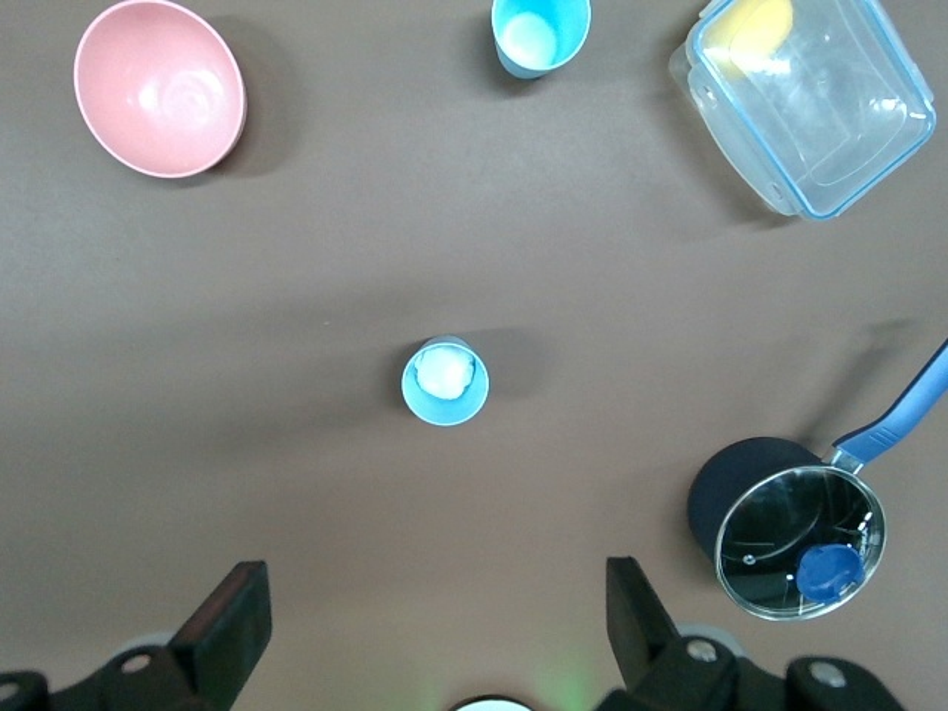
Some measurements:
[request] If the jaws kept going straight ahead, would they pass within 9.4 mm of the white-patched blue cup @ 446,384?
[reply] no
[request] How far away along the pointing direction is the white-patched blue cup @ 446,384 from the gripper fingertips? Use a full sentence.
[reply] Depth-wise, along the approach, the white-patched blue cup @ 446,384 lies in front of the fingers by 410 mm.
